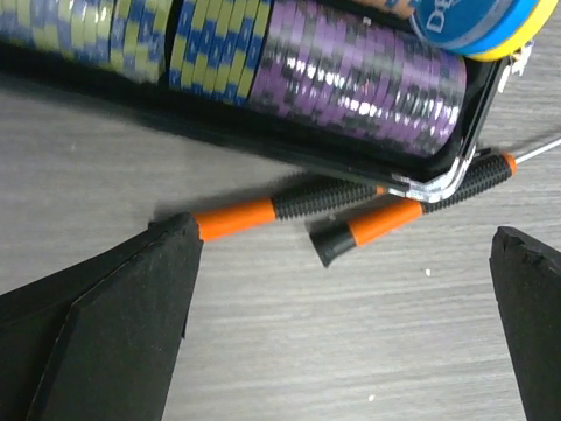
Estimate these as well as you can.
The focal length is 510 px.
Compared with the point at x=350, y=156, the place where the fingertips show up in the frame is lower.
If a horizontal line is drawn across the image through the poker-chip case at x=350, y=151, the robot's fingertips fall below it.
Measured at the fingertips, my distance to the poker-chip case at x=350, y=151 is 4 cm.
